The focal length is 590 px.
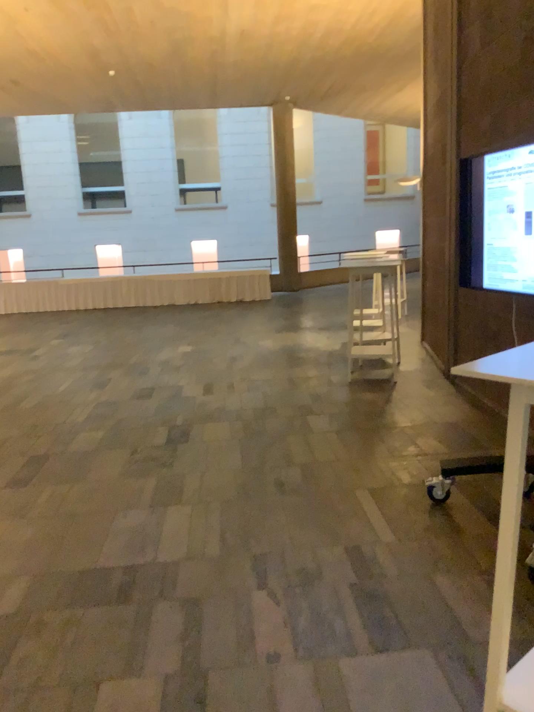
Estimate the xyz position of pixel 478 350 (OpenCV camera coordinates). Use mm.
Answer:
(1771, 19, 4898)

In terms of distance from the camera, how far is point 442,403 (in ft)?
16.4

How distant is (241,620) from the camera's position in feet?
7.73

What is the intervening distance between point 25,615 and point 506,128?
4337mm

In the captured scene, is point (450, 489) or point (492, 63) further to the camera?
point (492, 63)

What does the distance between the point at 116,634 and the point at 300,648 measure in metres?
0.73

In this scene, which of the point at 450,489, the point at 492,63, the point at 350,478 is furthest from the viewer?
the point at 492,63

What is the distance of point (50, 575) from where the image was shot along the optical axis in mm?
2736

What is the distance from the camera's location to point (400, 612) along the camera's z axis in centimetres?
234

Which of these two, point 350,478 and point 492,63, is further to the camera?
point 492,63

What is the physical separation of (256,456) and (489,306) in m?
2.26

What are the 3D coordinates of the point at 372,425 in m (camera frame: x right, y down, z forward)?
(0.83, 0.60, 4.56)

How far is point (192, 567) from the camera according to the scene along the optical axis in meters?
2.76

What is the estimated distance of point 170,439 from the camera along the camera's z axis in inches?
176

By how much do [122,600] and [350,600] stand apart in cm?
97

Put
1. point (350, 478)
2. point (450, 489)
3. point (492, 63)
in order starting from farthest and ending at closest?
point (492, 63)
point (350, 478)
point (450, 489)

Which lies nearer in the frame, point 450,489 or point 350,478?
point 450,489

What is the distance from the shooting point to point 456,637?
7.18 feet

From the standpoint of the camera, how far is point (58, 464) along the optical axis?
4066 mm

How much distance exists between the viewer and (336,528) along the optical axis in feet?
9.96

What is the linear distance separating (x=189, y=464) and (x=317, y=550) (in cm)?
139

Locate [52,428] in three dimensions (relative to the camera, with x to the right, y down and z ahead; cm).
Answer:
(-175, 66, 482)

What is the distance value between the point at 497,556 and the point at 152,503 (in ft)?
7.77
